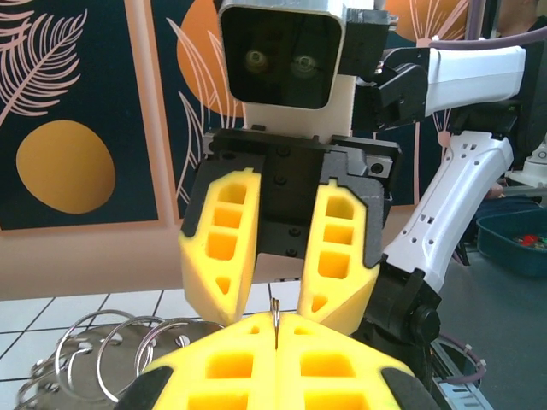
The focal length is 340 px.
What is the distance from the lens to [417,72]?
0.820 feet

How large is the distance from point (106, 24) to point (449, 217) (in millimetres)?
601

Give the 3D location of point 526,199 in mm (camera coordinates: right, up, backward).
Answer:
(601, 18, -789)

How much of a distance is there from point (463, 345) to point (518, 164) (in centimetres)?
24.8

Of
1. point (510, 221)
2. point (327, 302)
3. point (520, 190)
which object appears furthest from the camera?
point (520, 190)

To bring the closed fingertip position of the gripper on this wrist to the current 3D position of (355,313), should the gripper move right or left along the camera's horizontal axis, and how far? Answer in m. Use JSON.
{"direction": "right", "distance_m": 0.028}

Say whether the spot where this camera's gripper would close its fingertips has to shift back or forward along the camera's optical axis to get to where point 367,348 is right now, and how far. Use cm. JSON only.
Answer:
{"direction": "back", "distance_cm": 2.3}

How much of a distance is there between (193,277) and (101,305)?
0.570m

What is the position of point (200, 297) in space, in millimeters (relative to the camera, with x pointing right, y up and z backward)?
(-25, -32, -118)

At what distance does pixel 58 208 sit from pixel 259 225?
24.94 inches

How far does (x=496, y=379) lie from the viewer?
0.419 metres

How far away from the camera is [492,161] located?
380 millimetres

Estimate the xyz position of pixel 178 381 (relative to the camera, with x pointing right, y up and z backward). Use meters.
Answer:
(-0.017, -0.031, -0.060)

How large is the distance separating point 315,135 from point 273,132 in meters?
0.022

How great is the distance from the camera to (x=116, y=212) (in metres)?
0.669

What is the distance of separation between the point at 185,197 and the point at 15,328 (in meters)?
0.351

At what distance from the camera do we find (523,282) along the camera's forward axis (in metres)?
0.616

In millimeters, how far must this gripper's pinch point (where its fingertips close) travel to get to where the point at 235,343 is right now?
23

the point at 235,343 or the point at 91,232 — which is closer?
the point at 235,343

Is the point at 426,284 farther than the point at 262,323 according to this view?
Yes

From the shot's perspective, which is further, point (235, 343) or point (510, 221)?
point (510, 221)

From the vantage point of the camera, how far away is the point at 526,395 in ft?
1.304

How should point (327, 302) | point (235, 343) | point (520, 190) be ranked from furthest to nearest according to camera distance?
1. point (520, 190)
2. point (327, 302)
3. point (235, 343)

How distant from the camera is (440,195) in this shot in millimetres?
387

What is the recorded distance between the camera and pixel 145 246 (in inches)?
27.28

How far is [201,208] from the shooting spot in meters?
0.130

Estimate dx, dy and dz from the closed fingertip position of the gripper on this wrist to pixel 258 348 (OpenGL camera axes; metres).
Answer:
(-0.004, 0.004, 0.022)
